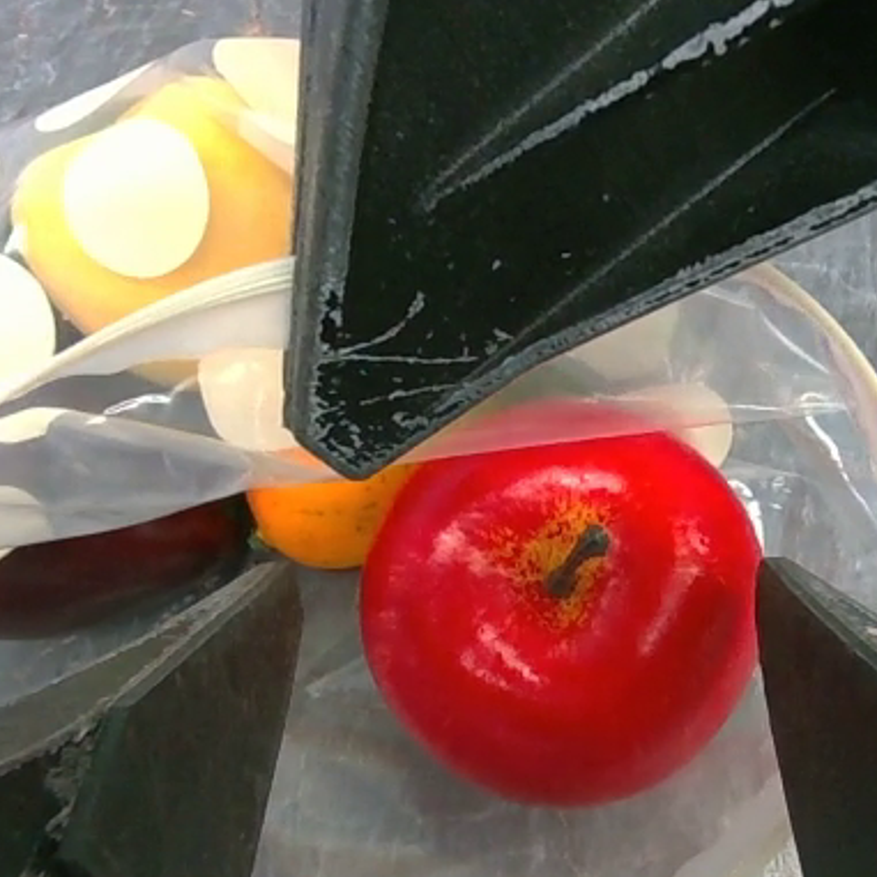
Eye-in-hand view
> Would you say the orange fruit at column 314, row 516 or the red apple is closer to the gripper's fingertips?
The red apple.
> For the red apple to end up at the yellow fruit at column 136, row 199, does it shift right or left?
Left.
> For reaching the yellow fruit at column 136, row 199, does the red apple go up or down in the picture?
Up.
